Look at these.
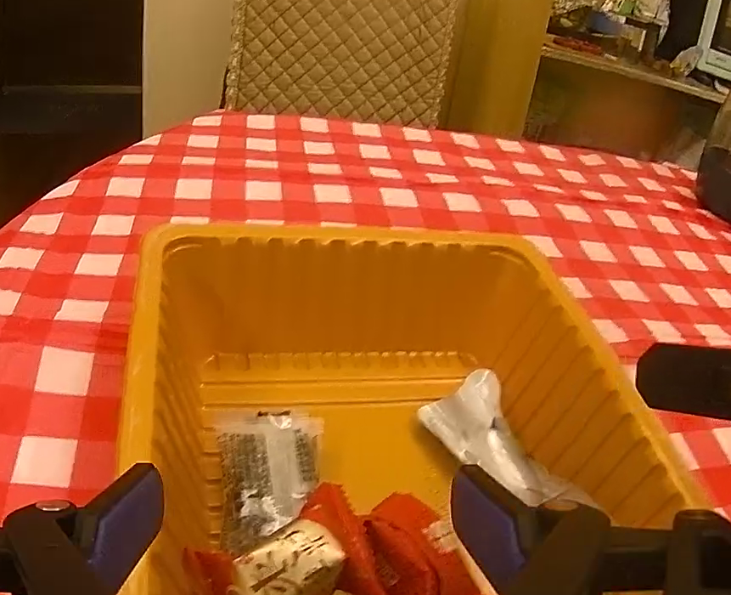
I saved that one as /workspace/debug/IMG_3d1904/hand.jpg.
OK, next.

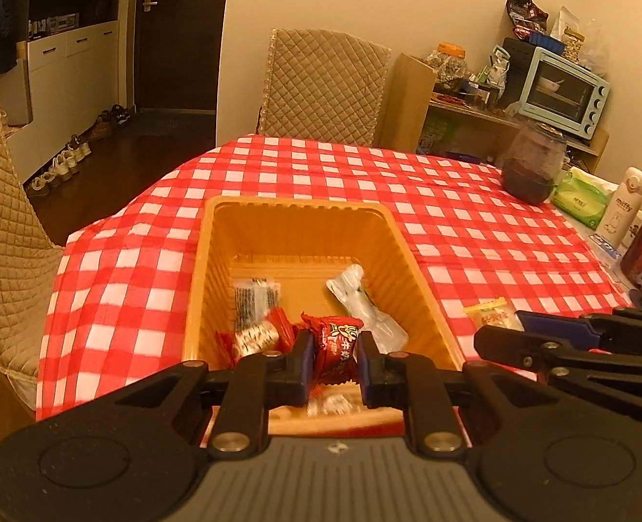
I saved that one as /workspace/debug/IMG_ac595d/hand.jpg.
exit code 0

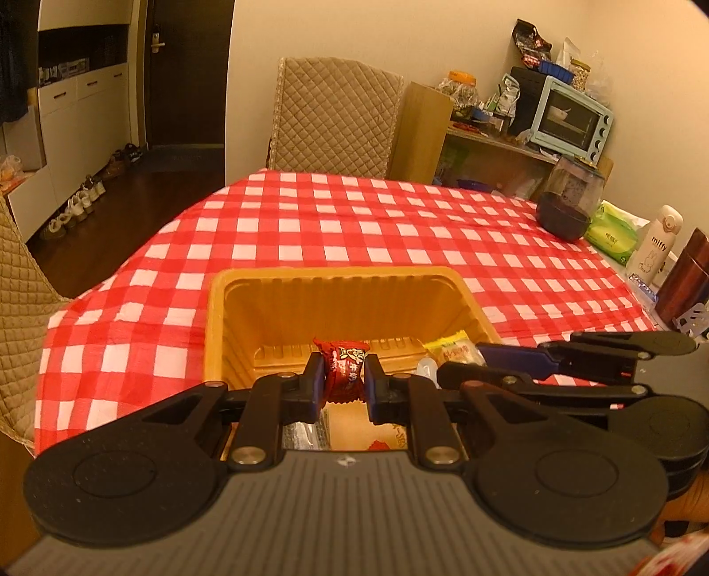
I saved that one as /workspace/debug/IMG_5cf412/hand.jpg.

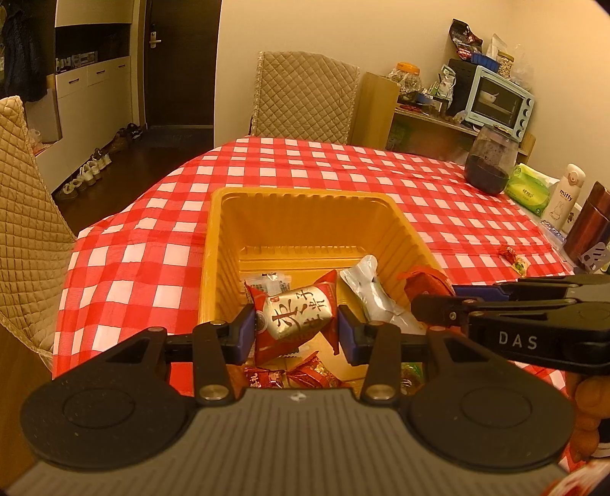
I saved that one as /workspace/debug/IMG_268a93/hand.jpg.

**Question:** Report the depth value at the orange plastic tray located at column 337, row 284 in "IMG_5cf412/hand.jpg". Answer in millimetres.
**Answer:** 269

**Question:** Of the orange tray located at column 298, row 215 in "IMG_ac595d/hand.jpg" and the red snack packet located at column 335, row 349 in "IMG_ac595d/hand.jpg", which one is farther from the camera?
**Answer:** orange tray

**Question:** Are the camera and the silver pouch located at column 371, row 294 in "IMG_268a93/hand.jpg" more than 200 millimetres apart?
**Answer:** yes

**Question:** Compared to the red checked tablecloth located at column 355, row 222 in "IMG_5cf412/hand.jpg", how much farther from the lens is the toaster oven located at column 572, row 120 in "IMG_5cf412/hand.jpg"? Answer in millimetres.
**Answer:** 589

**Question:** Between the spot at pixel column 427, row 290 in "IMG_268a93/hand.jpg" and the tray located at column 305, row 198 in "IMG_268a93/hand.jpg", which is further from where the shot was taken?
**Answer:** tray located at column 305, row 198 in "IMG_268a93/hand.jpg"

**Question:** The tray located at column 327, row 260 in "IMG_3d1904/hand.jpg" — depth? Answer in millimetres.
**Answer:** 332

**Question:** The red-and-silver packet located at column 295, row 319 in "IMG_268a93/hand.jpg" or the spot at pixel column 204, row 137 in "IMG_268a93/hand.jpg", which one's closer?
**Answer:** red-and-silver packet located at column 295, row 319 in "IMG_268a93/hand.jpg"

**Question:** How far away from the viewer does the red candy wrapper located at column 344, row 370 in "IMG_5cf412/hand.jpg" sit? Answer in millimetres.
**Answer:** 137

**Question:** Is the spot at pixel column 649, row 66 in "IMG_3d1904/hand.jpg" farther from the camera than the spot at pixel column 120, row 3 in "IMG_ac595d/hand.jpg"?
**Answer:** no

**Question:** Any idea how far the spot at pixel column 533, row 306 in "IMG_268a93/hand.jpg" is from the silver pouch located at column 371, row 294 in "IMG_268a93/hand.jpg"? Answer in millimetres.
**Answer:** 175

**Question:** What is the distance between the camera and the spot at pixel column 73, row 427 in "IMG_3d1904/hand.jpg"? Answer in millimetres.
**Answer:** 275

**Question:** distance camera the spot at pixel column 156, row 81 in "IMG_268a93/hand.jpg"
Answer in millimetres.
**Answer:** 2472

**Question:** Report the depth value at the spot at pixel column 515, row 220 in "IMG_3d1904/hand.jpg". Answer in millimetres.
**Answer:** 533

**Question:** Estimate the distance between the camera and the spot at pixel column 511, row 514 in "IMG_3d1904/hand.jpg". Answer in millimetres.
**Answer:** 105

